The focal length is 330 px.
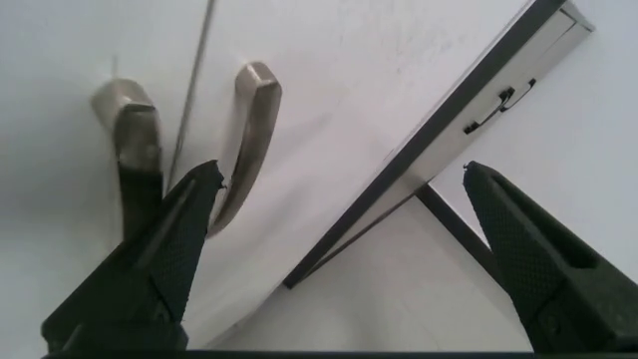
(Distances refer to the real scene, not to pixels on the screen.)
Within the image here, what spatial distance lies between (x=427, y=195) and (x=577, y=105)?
48.6 cm

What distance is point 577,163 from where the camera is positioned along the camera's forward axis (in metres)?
0.804

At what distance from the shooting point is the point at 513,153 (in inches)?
34.95

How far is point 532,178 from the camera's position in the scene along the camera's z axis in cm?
87.7

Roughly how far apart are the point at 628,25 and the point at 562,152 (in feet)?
0.951

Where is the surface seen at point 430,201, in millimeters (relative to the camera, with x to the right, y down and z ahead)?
(388, 60, 1117)

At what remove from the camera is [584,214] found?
2.720ft

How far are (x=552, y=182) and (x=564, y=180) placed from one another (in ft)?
0.086

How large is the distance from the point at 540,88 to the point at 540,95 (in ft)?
0.056

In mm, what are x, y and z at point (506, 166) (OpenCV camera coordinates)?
(534, -53, 909)

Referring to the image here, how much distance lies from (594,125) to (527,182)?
203 millimetres

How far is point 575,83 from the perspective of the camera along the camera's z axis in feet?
2.489

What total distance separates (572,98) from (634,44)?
0.139 metres

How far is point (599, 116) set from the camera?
74.9 centimetres

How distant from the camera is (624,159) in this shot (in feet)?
2.453

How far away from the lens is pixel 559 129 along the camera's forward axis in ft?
2.643

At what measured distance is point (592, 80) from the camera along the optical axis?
0.738 m

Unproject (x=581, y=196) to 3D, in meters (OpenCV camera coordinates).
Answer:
(0.675, 0.031, 0.820)
